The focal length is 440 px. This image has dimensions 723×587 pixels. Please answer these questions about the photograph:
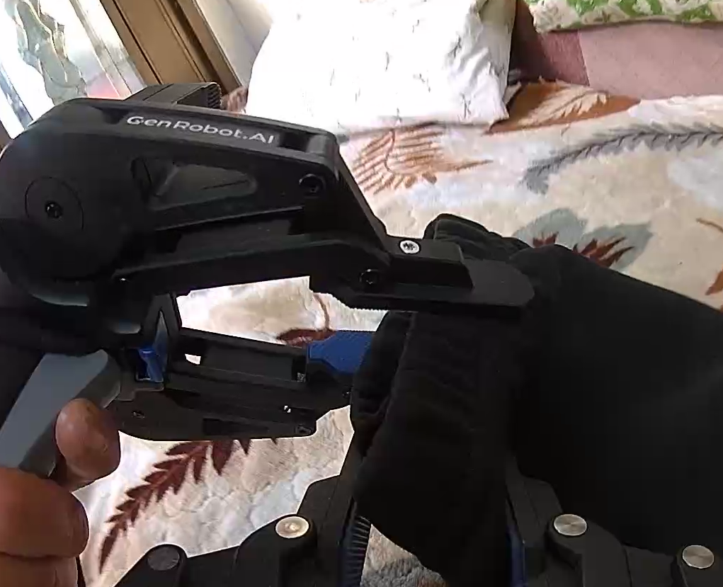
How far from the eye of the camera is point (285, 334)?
0.285m

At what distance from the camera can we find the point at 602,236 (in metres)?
0.239

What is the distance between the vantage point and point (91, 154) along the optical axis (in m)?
0.074

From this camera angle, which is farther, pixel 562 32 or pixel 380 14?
pixel 380 14

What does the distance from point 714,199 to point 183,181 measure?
0.988ft

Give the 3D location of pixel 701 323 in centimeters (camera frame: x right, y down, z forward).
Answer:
(12.5, 0.9, 12.6)

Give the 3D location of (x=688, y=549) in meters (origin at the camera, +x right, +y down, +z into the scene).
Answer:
(0.059, 0.047, 0.053)

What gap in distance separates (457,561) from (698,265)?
0.212 m

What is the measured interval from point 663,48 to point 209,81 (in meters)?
1.086

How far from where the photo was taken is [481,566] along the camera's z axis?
7.8cm

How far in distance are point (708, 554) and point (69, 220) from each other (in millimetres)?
150

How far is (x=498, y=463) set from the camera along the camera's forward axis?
0.089m

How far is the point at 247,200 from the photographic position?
0.090 meters

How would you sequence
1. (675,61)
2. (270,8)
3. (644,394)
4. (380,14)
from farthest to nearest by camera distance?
(270,8)
(380,14)
(675,61)
(644,394)

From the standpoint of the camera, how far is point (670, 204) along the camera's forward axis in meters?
0.232

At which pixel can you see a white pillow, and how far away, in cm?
(401, 51), 43.0 cm

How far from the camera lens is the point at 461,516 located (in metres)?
0.082

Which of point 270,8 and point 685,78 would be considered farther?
point 270,8
